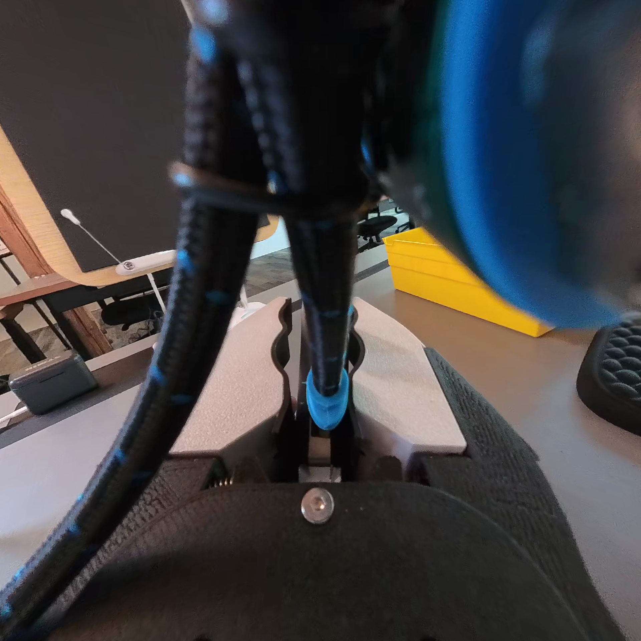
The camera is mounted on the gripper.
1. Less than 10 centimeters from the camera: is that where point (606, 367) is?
nope
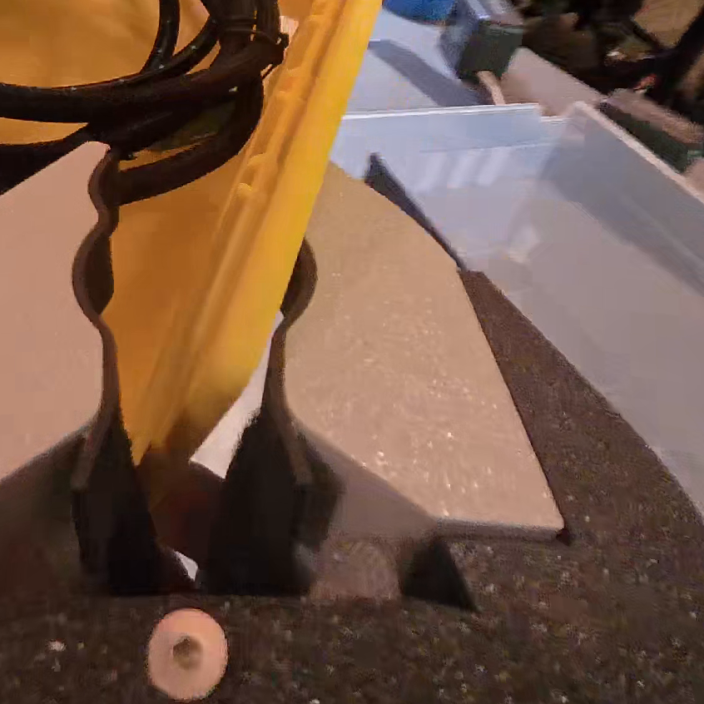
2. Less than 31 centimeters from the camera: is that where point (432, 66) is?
nope
